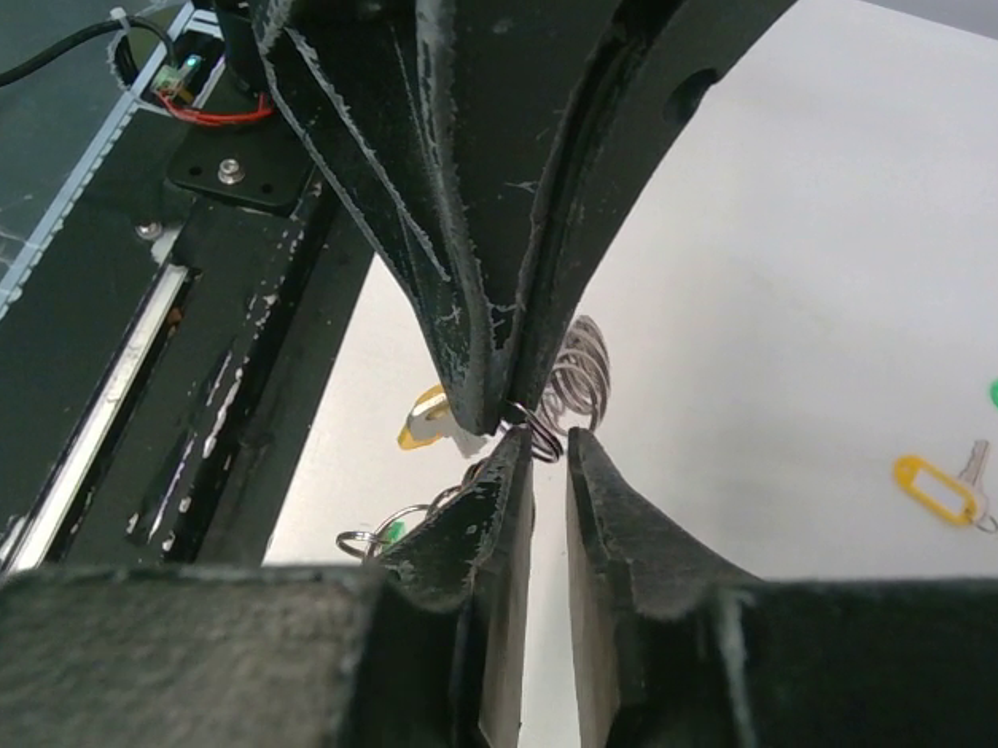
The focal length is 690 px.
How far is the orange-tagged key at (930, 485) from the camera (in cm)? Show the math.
Physical size ≈ 5.0 cm
Endpoints: (897, 463), (976, 516)
Size in the image = √((976 − 897)² + (516 − 463)²) = 95 px
Depth = focal length × physical size / size in the image = 690 × 5.0 / 95 = 36.3 cm
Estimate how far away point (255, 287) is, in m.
0.362
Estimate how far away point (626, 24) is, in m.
0.077
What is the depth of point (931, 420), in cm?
39.8
